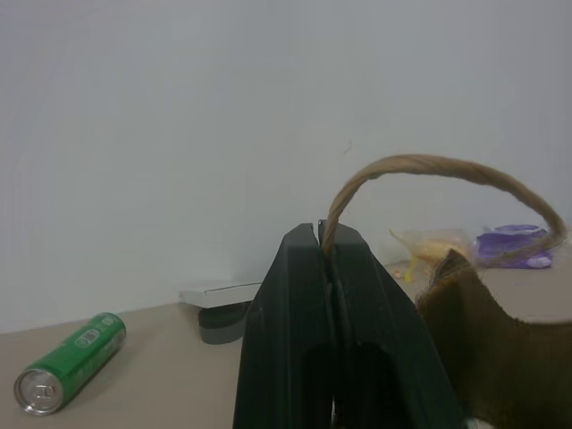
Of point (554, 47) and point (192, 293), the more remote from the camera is point (554, 47).
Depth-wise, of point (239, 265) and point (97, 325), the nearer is point (97, 325).
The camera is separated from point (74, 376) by 38 cm.
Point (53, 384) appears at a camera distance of 37 cm.
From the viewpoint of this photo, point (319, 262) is 7 cm away.
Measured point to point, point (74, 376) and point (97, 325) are 9 cm apart.
